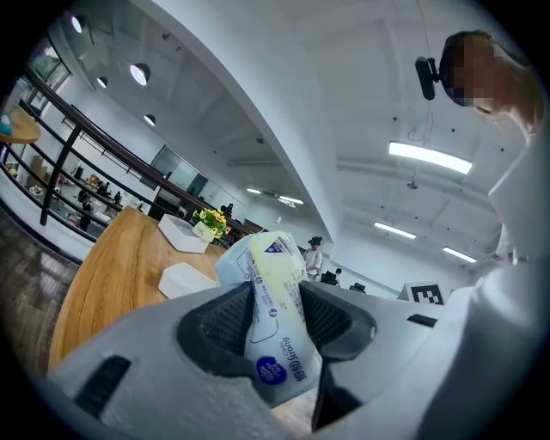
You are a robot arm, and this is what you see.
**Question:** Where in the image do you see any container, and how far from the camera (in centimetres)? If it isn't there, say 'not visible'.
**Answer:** (184, 279), 32 cm

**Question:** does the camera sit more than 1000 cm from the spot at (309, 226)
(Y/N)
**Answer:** N.

